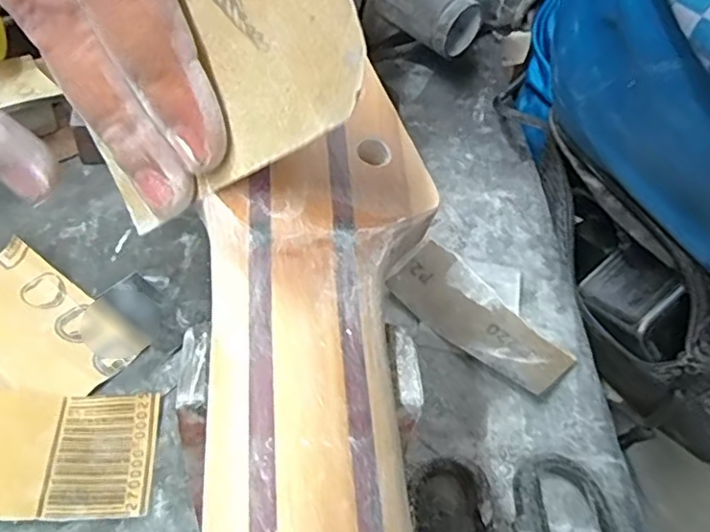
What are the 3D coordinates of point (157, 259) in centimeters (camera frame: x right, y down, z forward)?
(-9.7, -0.3, 29.4)

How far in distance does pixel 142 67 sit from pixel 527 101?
1.087ft

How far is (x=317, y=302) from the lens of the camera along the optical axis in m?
0.144

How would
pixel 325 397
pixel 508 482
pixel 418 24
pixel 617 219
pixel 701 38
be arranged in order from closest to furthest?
1. pixel 325 397
2. pixel 701 38
3. pixel 508 482
4. pixel 617 219
5. pixel 418 24

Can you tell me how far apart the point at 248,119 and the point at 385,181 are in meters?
0.040

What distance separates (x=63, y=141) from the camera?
1.130 ft

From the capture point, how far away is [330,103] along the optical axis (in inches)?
5.24

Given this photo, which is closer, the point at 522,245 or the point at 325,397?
the point at 325,397

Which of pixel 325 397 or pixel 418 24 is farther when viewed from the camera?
pixel 418 24

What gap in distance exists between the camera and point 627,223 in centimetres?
29.5

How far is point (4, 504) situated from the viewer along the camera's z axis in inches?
8.08

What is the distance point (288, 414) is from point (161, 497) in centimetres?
12.0

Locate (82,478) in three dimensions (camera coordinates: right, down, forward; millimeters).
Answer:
(-100, 78, 220)

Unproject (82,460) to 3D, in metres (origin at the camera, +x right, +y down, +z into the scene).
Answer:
(-0.102, 0.073, 0.224)

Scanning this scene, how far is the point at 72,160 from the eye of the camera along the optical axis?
1.094 ft

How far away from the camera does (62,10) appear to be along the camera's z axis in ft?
0.435

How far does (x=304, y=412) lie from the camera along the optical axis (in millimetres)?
129

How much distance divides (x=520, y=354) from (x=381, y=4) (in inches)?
9.50

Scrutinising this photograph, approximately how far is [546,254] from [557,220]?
0.029 m

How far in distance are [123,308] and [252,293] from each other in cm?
15.0

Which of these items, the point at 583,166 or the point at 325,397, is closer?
the point at 325,397

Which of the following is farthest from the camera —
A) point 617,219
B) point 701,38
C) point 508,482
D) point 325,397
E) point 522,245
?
point 522,245

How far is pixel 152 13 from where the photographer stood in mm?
129
